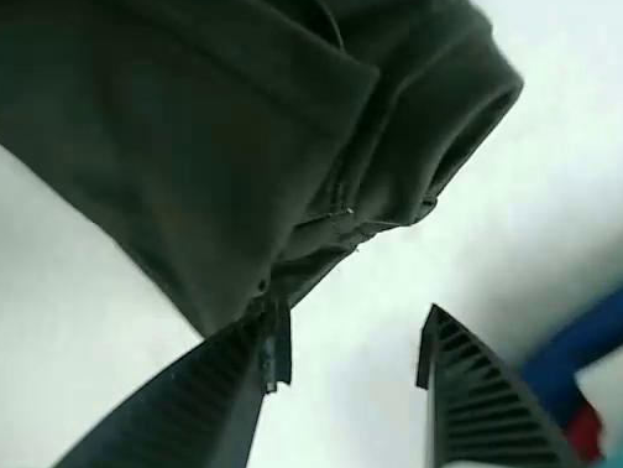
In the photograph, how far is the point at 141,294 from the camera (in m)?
0.184

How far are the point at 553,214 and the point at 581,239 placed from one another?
0.047 feet

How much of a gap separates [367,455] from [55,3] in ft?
0.589

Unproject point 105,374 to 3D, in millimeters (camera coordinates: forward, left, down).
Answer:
(190, 70, 47)

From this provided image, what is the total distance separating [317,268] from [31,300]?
0.093 m

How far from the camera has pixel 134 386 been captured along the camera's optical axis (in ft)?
0.630

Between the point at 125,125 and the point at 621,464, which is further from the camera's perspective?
the point at 125,125

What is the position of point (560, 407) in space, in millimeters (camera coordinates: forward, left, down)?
(180, -81, 57)

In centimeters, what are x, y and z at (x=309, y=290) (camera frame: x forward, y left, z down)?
(18.7, 0.1, 1.9)

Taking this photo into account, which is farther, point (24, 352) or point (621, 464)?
point (24, 352)

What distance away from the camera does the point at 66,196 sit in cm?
17.3

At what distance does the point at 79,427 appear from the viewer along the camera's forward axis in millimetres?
194

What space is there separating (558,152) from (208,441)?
148 millimetres

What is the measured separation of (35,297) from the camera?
0.182 metres

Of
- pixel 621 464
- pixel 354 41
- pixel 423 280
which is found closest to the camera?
pixel 621 464

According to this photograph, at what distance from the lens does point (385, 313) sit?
0.630 feet

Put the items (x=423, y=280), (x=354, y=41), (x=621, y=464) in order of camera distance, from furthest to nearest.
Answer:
(x=423, y=280), (x=354, y=41), (x=621, y=464)

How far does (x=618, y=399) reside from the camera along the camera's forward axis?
163 millimetres

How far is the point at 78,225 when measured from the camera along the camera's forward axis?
0.177 m

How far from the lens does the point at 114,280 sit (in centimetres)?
18.2

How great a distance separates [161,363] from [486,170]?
0.127m

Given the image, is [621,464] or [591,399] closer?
[621,464]

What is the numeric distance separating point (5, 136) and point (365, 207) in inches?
4.30
